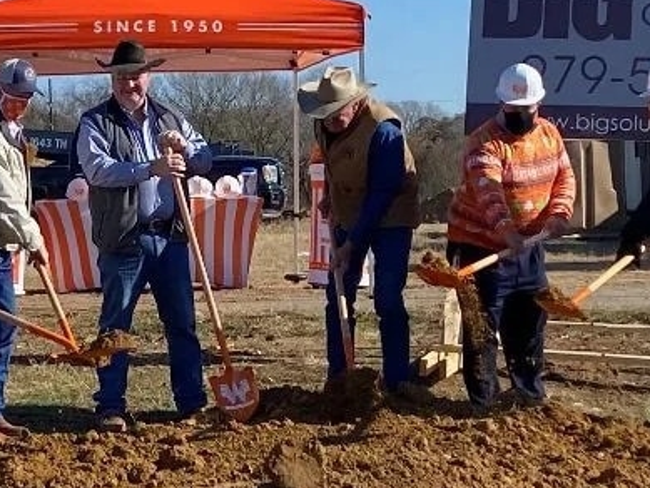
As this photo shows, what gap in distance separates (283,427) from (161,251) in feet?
3.93

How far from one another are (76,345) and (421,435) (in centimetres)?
214

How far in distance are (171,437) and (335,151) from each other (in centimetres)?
186

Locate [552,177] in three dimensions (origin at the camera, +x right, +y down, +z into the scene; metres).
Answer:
(1.16, -0.34, 7.68)

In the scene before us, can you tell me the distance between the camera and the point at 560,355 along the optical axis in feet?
31.7

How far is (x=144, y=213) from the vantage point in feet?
24.2

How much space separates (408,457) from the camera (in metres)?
6.13

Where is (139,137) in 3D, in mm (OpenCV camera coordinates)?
(-947, -541, 7472)

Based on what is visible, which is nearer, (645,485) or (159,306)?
(645,485)

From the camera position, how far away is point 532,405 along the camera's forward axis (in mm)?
7500

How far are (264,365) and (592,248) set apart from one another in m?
11.6

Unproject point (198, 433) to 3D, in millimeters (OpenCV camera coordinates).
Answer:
(-596, 887, 6936)

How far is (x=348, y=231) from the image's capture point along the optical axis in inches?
310

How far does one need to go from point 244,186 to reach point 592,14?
56.0 ft

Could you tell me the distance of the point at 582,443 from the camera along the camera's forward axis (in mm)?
6544

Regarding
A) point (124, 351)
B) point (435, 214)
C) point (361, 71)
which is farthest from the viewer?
point (435, 214)

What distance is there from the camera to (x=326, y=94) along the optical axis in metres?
7.58

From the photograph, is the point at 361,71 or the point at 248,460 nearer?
the point at 248,460

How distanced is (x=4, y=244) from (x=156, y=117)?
3.45 feet

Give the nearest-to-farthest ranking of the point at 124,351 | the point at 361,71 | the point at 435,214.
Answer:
the point at 124,351 → the point at 361,71 → the point at 435,214

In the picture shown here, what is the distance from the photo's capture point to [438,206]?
25829 millimetres

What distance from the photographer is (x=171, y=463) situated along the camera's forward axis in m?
6.35

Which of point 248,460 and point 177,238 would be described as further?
point 177,238
